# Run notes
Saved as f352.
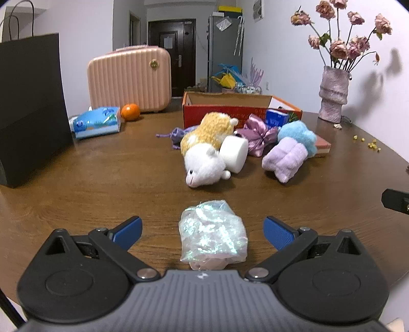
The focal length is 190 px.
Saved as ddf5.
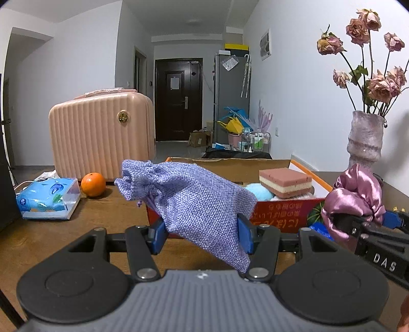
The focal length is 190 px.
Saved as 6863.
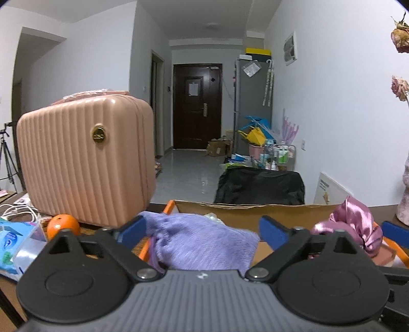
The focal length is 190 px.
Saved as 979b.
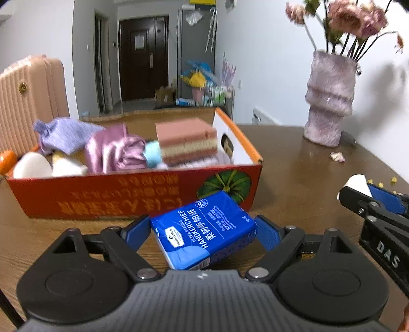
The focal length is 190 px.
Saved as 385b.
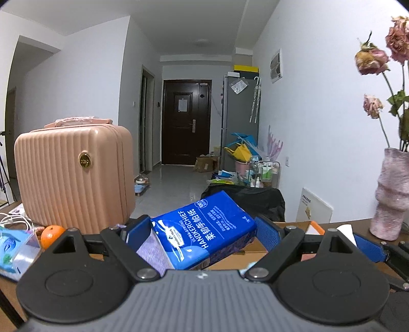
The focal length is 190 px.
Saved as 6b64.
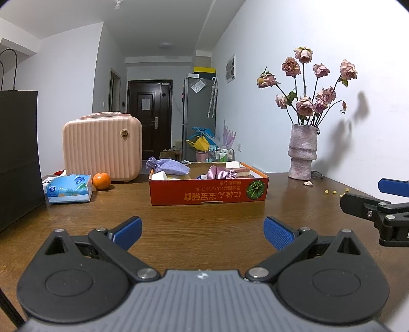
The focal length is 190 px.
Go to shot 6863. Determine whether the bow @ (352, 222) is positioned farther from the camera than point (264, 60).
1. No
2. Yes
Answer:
1
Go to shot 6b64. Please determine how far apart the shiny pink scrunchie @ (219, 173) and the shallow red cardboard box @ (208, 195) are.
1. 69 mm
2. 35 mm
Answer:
1
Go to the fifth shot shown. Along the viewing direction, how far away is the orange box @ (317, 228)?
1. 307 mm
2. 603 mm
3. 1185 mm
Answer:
1
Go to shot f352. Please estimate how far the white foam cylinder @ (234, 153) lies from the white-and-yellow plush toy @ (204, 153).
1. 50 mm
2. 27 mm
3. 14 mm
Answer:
1
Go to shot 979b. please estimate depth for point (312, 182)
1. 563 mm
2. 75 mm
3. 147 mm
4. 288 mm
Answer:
4
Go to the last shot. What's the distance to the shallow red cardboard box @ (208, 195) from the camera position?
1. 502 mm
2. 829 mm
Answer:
1
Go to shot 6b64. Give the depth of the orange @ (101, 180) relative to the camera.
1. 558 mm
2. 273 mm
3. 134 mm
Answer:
1
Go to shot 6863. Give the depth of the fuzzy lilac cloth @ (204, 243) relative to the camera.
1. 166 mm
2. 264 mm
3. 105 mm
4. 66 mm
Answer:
1
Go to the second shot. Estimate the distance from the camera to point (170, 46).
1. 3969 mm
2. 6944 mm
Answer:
1
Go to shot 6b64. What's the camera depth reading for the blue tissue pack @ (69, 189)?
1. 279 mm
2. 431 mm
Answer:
2
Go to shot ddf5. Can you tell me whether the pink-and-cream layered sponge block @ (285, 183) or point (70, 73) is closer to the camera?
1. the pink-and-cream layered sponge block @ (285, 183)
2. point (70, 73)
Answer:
1
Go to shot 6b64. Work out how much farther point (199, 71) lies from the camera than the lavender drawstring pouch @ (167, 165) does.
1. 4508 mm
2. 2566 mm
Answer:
2
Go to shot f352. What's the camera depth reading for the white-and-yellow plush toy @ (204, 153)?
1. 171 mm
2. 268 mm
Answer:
2
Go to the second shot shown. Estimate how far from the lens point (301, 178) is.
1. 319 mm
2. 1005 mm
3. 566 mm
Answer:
1
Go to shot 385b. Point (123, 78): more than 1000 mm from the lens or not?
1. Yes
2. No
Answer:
1
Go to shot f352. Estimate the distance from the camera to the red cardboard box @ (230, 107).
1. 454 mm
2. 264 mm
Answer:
1
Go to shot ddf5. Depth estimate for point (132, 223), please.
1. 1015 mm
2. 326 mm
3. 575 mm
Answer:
2
